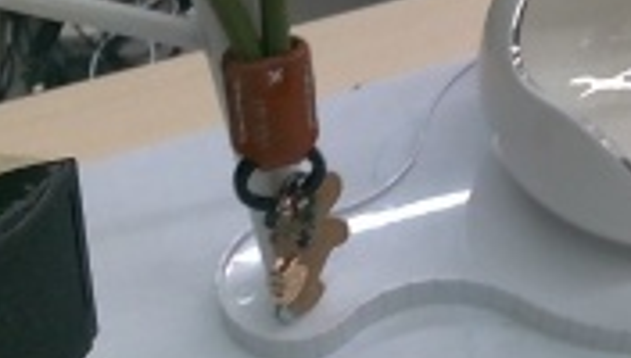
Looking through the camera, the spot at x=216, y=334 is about 30.0 centimeters away.
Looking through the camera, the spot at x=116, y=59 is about 148.8 centimeters away.
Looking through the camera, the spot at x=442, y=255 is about 29.8 centimeters away.
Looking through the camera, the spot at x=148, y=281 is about 31.9 centimeters away.
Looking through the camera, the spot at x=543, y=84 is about 31.1 centimeters away.
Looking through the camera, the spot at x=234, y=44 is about 19.4 centimeters away.
